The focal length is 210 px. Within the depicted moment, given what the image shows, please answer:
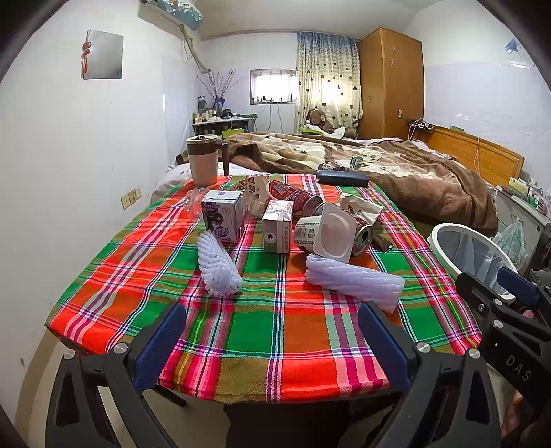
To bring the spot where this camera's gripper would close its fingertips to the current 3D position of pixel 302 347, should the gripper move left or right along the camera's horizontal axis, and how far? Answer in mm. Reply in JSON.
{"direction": "right", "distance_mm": 26}

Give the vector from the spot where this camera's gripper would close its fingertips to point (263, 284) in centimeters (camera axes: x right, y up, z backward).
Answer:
(-1.1, -1.4, -11.0)

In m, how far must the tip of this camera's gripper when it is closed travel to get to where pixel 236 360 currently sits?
0.074

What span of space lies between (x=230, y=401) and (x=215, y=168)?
546 mm

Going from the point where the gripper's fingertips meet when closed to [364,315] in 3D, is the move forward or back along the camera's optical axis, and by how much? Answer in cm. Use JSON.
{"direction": "back", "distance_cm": 3.0}

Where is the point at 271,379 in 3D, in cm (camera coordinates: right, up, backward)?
(-0.2, -10.3, -13.4)

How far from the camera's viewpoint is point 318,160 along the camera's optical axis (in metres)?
0.992

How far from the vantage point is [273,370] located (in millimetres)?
142

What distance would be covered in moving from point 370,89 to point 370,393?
2.854 m

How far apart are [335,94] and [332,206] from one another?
2889 mm

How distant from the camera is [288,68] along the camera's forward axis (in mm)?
2113

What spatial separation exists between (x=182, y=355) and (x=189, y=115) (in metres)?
2.648

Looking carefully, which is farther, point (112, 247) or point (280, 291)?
point (112, 247)

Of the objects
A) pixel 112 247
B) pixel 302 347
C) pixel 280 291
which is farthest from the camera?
pixel 112 247

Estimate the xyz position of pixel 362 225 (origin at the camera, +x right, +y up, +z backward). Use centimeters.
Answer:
(11.8, 2.2, -26.3)

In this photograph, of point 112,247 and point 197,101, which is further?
point 197,101

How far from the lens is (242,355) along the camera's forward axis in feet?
0.539

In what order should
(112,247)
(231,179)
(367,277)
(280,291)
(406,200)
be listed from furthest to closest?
(406,200)
(231,179)
(112,247)
(280,291)
(367,277)

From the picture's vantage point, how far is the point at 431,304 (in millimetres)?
196

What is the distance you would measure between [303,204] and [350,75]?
9.480ft

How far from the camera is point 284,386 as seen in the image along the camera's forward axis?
12.9 centimetres

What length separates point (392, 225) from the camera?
35.0 centimetres

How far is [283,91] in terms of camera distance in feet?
7.631

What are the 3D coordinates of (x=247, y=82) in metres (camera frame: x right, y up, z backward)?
(-0.340, 2.122, -2.235)

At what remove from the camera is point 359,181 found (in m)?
0.525

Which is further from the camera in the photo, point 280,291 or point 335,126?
point 335,126

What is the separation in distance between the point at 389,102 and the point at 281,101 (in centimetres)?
143.2
